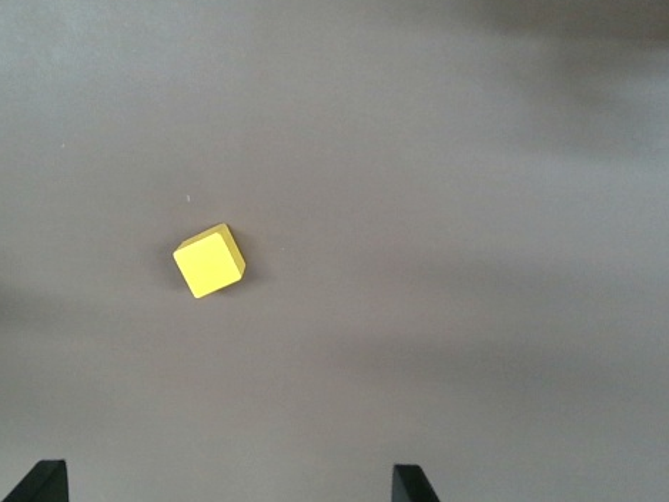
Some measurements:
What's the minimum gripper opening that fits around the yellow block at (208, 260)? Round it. 6 centimeters
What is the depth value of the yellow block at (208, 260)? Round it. 51 centimeters
